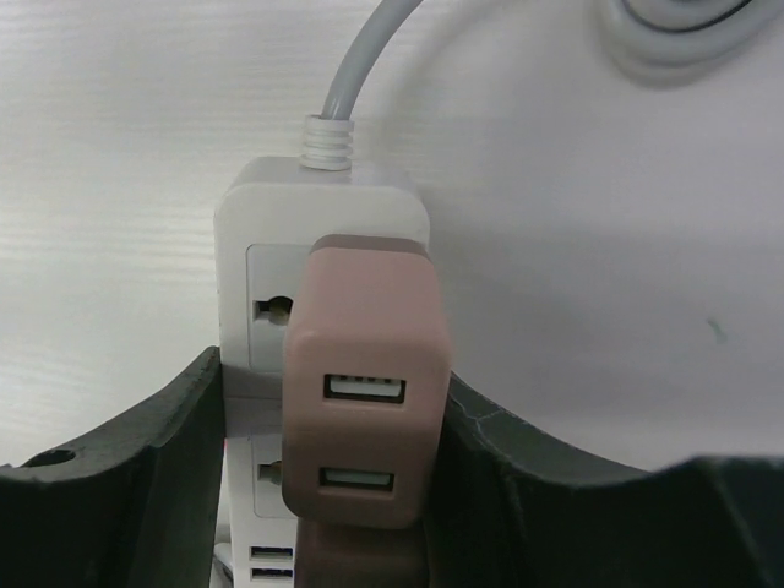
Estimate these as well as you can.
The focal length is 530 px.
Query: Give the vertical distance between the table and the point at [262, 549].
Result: ~2.1 inches
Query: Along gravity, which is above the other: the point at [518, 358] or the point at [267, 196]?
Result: The point at [267, 196]
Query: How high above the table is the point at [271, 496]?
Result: ~2.3 inches
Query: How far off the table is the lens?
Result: ~7.0 inches
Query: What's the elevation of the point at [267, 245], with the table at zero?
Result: ~2.5 inches
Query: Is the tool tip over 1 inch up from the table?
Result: Yep
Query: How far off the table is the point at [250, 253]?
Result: ~2.5 inches
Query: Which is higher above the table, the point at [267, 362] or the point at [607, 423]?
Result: The point at [267, 362]
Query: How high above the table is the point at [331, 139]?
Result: ~1.9 inches
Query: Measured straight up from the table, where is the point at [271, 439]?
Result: ~2.4 inches
